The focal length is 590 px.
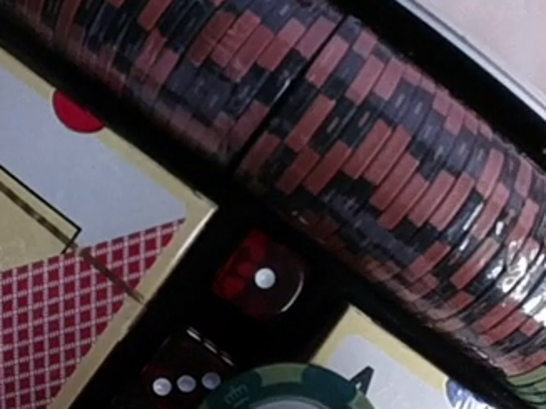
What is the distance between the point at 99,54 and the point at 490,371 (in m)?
0.098

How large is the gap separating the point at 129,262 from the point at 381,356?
0.052 meters

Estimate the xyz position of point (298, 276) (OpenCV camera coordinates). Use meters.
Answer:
(0.005, 0.014, 0.116)

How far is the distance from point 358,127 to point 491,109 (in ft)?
0.128

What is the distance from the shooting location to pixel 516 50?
14.9cm

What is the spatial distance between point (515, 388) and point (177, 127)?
86mm

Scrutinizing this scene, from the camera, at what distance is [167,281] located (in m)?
0.113

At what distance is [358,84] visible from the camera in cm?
9.5

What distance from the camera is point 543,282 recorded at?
3.82 inches

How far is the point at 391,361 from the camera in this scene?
0.112m

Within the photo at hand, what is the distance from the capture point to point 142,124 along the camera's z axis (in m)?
0.109

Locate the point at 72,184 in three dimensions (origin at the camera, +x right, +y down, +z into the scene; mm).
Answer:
(-37, -4, 106)

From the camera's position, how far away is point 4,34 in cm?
10.6

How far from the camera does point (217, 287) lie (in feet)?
0.377

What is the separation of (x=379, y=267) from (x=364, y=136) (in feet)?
0.081

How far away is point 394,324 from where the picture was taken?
0.116 meters

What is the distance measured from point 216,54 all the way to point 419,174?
3.9 centimetres

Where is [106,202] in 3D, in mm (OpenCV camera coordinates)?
(-31, 0, 106)
